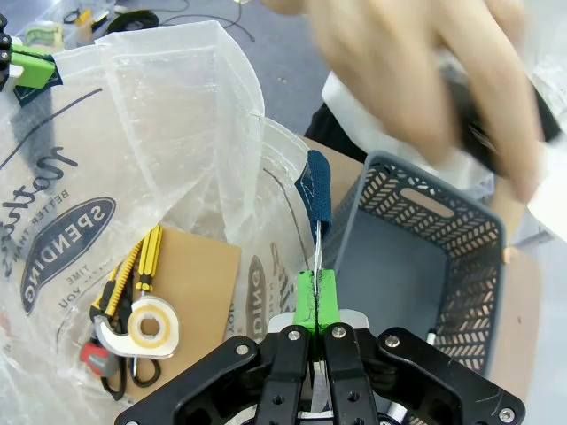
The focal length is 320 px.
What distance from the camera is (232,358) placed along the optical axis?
0.097 meters

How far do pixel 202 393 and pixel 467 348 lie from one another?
46.9 cm

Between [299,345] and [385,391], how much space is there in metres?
0.038

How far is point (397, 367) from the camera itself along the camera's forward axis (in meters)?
0.094

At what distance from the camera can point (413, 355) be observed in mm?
92

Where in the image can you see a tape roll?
(148, 328)

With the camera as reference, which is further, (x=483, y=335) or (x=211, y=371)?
(x=483, y=335)

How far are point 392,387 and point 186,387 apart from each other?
70 mm

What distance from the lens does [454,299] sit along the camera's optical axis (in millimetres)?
487

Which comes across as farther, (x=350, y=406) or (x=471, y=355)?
(x=471, y=355)

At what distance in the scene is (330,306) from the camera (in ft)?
0.403

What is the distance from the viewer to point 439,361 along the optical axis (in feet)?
0.289

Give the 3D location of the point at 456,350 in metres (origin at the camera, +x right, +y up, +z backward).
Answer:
(0.265, -0.206, -0.428)

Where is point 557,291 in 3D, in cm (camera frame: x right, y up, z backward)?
(116.0, -31.3, -100.9)

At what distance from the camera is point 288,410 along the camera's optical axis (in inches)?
3.09

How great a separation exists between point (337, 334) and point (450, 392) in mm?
43

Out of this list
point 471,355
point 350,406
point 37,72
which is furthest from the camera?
point 471,355

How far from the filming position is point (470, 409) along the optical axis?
2.73 inches
